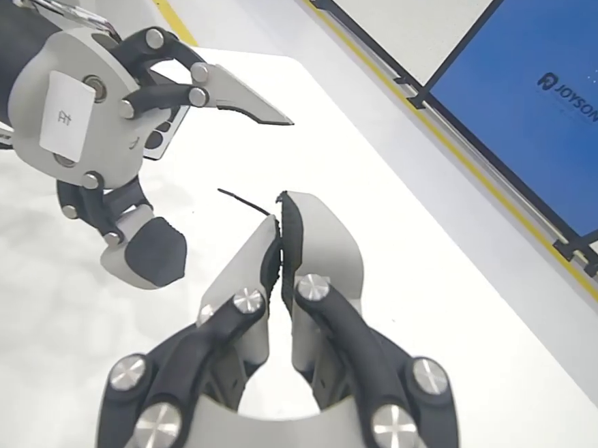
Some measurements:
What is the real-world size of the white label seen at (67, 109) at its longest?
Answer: 38 mm
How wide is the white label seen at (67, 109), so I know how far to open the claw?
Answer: 21 mm
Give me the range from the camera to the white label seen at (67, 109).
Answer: 144 mm
